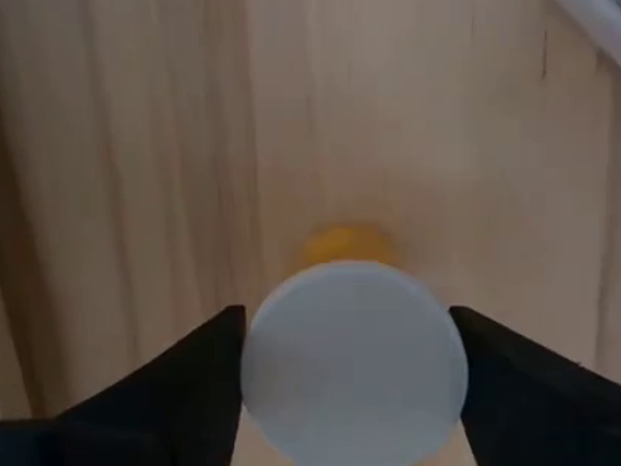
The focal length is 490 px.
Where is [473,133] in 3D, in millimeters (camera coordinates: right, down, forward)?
(53, -32, 158)

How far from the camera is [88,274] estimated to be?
0.173m

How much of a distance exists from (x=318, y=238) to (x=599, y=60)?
0.343 ft

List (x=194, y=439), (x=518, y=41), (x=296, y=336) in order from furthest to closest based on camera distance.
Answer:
1. (x=518, y=41)
2. (x=296, y=336)
3. (x=194, y=439)

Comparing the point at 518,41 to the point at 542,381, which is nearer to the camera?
the point at 542,381

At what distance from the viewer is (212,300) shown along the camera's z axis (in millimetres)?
173

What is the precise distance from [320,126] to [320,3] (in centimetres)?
3.7

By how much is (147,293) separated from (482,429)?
126 mm

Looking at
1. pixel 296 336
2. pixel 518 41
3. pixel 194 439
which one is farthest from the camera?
pixel 518 41

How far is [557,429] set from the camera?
6.6 cm

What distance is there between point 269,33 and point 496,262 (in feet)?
0.351

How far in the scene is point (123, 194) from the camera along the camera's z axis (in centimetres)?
16.6

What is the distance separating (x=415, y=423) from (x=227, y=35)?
126 millimetres

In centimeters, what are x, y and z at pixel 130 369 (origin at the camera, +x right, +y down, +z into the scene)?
(-6.8, 5.2, 18.0)

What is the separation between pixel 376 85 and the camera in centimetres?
15.6

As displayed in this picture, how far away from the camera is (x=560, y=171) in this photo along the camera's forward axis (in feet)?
0.524

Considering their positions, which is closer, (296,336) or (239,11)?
(296,336)

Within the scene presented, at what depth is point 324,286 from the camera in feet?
0.284

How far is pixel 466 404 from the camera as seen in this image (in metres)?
0.095

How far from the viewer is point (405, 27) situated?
15.2 centimetres

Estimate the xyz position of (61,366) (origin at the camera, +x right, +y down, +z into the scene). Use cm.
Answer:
(-9.5, 5.1, 18.1)

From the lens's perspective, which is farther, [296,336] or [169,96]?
[169,96]

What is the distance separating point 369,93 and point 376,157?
2.1 centimetres
